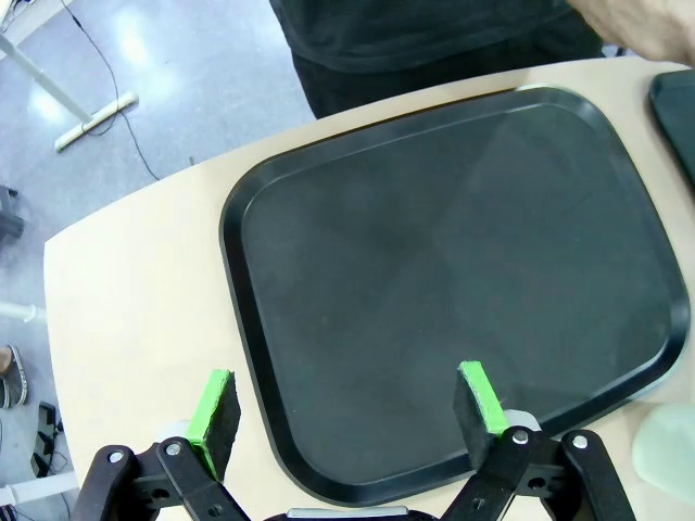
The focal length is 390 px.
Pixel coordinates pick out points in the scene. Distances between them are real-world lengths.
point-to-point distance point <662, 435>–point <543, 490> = 25 centimetres
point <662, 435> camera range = 22 centimetres
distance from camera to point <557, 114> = 29 centimetres
